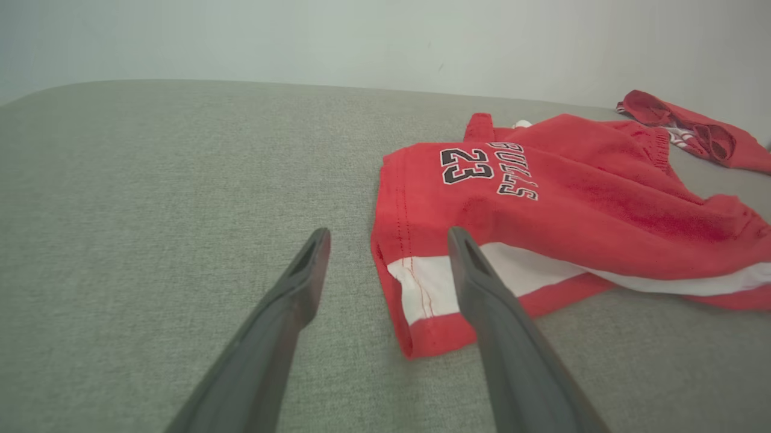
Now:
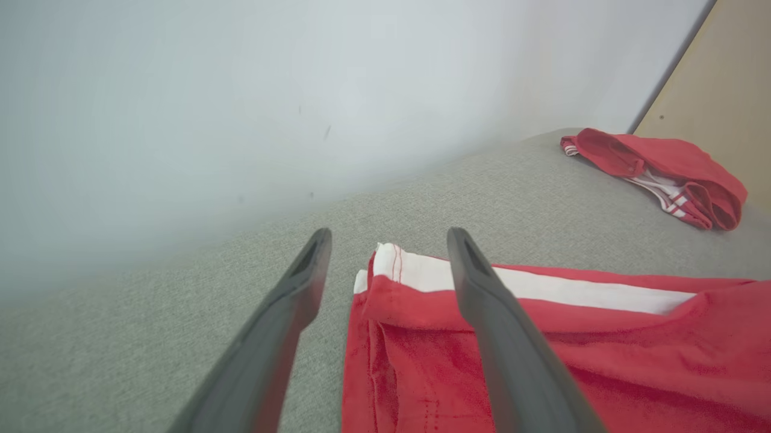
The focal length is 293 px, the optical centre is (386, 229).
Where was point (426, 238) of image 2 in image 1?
[488, 99]
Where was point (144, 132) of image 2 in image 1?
[344, 28]
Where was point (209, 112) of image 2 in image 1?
[379, 24]
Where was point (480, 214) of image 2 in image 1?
[532, 103]
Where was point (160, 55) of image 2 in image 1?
out of view
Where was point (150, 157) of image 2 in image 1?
[342, 44]
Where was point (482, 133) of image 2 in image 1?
[569, 90]
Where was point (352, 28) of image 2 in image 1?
out of view
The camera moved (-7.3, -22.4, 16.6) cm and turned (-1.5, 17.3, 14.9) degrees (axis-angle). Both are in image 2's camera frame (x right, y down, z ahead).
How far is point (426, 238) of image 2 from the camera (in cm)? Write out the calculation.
Same point in image 1: (488, 99)
Lens distortion: small
With the camera's turn undone = (488, 99) rotated by (1.5, -17.3, -14.9) degrees = (361, 85)
Shift in y = 85 − 238 = -153 px
Pixels from centre = 85 − 229 = -144 px
Depth = (focal length × move down − pixels from centre × move ahead) / shift = (293 × (-22.4) − (-144) × 16.6) / (-153) = (-6563.2 − (-2390.4)) / (-153) = -4172.8 / (-153) = 27.3 cm
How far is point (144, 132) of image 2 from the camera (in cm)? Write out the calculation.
Same point in image 1: (344, 28)
Lens distortion: too large to triangulate
Estimated depth ≈ 27.2 cm
